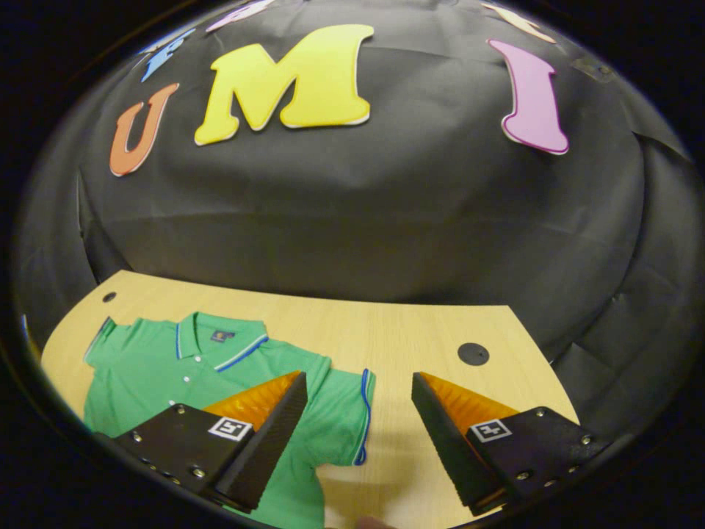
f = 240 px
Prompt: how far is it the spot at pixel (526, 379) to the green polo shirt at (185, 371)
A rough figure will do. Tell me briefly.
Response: Close to 51 cm.

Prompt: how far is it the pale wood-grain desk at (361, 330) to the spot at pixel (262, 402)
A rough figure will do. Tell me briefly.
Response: Close to 29 cm.

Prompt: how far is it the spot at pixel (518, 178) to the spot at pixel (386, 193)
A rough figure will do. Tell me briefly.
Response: Close to 23 cm.

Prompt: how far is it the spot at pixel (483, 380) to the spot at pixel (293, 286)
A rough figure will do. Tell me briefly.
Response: Close to 40 cm.

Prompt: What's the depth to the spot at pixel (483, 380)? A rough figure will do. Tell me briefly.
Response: Somewhere near 25 cm.

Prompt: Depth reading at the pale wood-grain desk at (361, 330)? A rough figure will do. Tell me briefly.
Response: Approximately 37 cm.

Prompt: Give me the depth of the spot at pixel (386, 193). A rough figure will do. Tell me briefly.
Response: That's 36 cm.

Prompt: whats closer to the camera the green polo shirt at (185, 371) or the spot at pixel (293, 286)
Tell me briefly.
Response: Closer: the green polo shirt at (185, 371)

